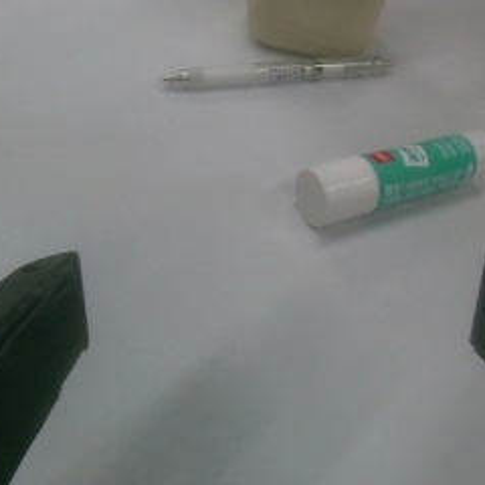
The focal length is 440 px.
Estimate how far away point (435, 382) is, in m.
0.152
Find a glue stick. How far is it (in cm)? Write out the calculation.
Location: (354, 186)
Edges: (389, 150), (403, 203)
Apparent span = sqrt((403 - 389)^2 + (203 - 150)^2) = 55 px
True span ≈ 2.4 cm
Distance from the camera = focal length * true span / apparent span = 440 * 2.4 / 55 = 19.2 cm
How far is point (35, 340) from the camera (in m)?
0.069
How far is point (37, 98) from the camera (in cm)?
23.1
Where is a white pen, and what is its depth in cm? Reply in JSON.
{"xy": [304, 69], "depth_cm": 26.0}
